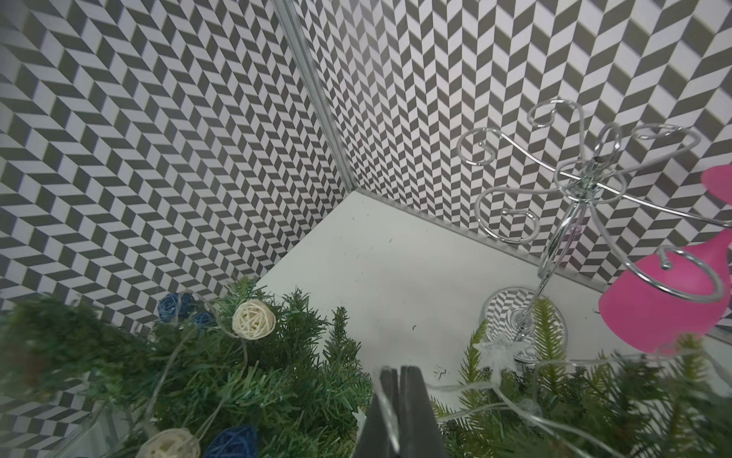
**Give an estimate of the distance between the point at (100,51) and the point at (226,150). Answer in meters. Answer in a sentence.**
The 3D distance between the point at (100,51) and the point at (226,150) comes to 0.227 m.

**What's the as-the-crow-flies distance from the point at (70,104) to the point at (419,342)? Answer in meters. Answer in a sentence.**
A string stretched from the point at (70,104) to the point at (419,342) would measure 0.694 m.

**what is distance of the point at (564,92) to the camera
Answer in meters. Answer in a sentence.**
The estimated depth of the point at (564,92) from the camera is 0.338 m.

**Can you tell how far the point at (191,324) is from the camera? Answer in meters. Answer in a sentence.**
The point at (191,324) sits 0.197 m from the camera.

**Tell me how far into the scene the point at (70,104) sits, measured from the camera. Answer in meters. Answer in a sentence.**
The distance from the camera to the point at (70,104) comes out to 0.407 m.

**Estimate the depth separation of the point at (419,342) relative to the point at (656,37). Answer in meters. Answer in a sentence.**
Seen from the camera, the point at (419,342) lies further off than the point at (656,37) by about 0.231 m.

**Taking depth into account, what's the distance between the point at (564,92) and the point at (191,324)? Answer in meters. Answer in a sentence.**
As the crow flies, the point at (564,92) to the point at (191,324) is 0.481 m.

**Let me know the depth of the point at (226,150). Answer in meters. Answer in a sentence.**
In camera coordinates, the point at (226,150) has a depth of 0.594 m.

